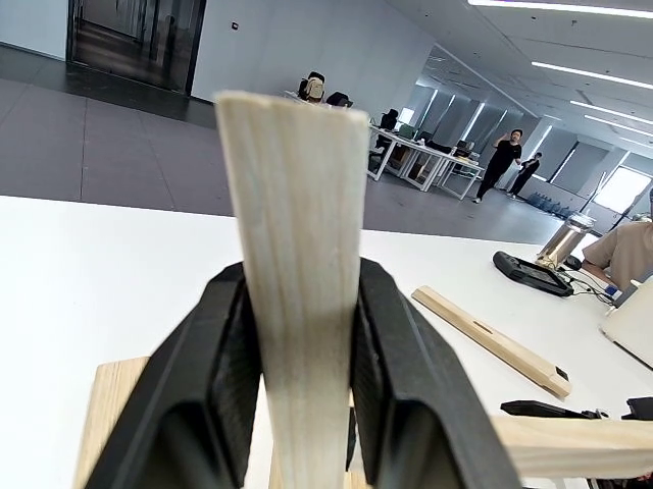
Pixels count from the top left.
<question>Find which of the leg at (298,274) and the surface at (136,322) lies farther from the camera.</question>
<answer>the surface at (136,322)</answer>
<question>Report the depth value at the surface at (598,315). Use millimetres.</question>
<answer>883 millimeters</answer>
<question>Between the surface at (106,324) and the surface at (645,359), which is nearer the lens?</question>
<answer>the surface at (106,324)</answer>
<question>Measure the leg at (298,274) to the surface at (333,266), straight line. Use millimetres.</question>
<answer>8 millimeters</answer>
<question>The surface at (161,230) — depth (millimetres)?</question>
<answer>435 millimeters</answer>
<question>checking depth order, the surface at (524,386) or the surface at (333,266) nearer the camera?</question>
<answer>the surface at (333,266)</answer>
<question>Determine the distance from the surface at (136,322) to the surface at (598,315). Use millimetres.</question>
<answer>1138 millimeters</answer>
